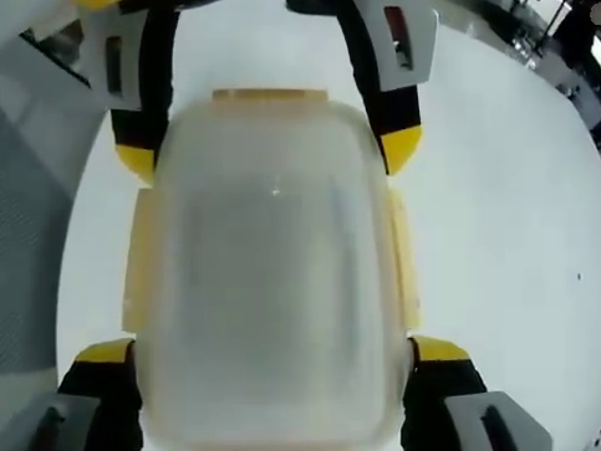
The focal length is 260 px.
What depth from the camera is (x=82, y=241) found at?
155mm

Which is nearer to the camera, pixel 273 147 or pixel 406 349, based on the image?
pixel 406 349

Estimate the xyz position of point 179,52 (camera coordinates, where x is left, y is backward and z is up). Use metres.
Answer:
(0.135, -0.236, 0.203)

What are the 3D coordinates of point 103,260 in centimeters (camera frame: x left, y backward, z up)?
(14.3, -15.3, -2.7)

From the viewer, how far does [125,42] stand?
57mm

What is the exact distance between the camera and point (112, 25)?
0.048 meters

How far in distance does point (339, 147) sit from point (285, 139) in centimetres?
2.8

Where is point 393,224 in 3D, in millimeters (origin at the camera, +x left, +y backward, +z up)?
(-41, -111, 0)

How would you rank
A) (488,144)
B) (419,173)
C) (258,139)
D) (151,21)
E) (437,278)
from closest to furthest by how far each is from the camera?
1. (151,21)
2. (258,139)
3. (437,278)
4. (419,173)
5. (488,144)

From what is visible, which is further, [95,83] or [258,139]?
[258,139]

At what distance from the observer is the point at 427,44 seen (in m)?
0.064

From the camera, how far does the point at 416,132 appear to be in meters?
0.101

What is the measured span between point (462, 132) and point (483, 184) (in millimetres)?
65

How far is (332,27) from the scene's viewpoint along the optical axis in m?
0.281

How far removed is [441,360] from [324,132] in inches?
4.64

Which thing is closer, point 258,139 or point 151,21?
point 151,21

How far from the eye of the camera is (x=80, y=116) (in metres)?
0.200

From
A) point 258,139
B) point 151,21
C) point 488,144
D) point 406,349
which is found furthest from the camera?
point 488,144

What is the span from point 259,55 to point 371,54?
0.225 m

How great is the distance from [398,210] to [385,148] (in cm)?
2.8

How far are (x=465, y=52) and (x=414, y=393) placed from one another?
1.707 feet

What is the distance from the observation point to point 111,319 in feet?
0.462

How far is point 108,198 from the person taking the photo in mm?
169
